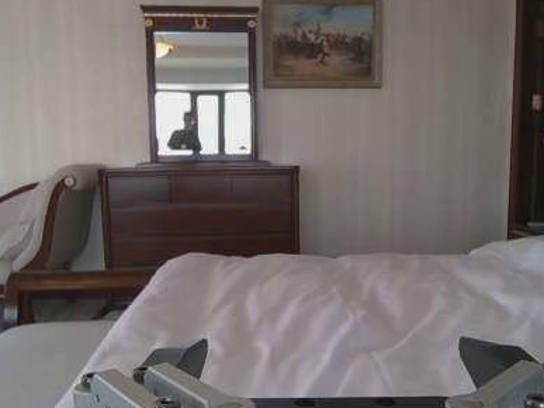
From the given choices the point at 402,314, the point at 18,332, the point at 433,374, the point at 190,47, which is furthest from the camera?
the point at 190,47

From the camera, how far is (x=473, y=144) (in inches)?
152.09

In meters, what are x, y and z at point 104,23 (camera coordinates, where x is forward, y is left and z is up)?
(3.644, 1.064, 1.154)

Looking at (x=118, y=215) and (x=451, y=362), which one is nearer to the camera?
(x=451, y=362)

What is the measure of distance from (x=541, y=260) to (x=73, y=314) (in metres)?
2.58

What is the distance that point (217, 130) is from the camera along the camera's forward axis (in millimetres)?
3723

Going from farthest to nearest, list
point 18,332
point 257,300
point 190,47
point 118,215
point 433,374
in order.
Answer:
1. point 190,47
2. point 118,215
3. point 18,332
4. point 257,300
5. point 433,374

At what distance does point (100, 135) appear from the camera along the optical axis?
3711mm

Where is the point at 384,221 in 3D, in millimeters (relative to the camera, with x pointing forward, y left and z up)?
(3885, -798, -125)

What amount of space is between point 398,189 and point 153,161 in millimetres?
1678

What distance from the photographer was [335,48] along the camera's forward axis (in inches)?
147.21

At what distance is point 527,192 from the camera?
12.359 ft

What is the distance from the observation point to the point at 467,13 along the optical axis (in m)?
3.77

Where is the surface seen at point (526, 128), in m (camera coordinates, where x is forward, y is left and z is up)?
(3.731, -1.753, 0.518)

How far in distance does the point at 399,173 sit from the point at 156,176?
167.1cm

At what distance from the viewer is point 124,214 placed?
3.29 metres

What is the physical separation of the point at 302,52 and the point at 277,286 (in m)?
2.65

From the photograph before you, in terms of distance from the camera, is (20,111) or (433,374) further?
(20,111)

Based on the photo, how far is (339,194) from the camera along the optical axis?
12.630 feet

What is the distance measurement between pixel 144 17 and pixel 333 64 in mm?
1257

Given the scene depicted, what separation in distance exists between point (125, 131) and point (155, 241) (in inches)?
33.57

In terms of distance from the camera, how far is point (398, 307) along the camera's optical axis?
1207mm

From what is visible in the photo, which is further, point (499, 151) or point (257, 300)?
point (499, 151)
